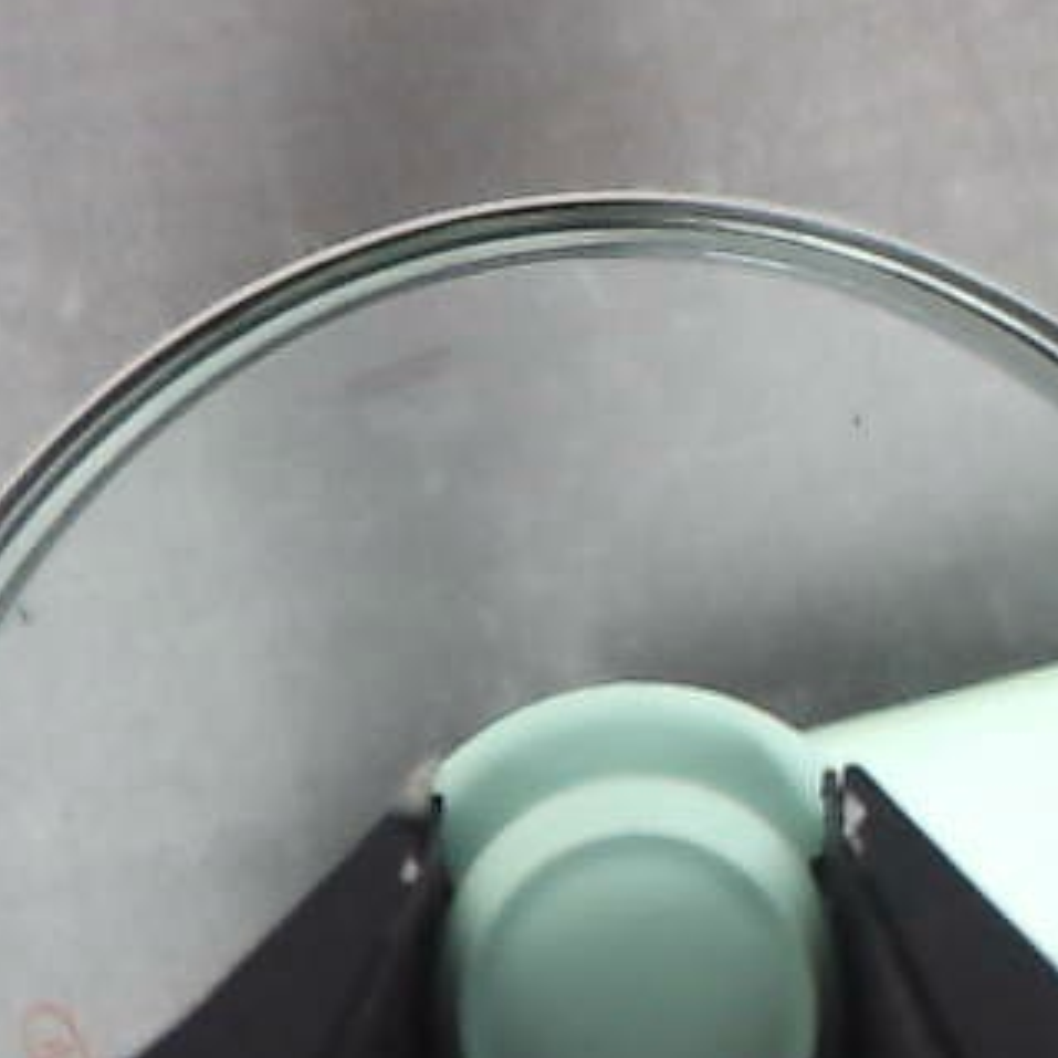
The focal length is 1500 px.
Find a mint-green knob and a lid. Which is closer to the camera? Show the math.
Mint-green knob: pixel (631, 983), depth ≈ 10.0 cm
Lid: pixel (545, 535), depth ≈ 39.9 cm
Depths: 10.0 < 39.9
Closer: mint-green knob
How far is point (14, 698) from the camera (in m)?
0.380
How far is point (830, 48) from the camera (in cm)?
45.4
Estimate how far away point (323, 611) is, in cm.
39.0
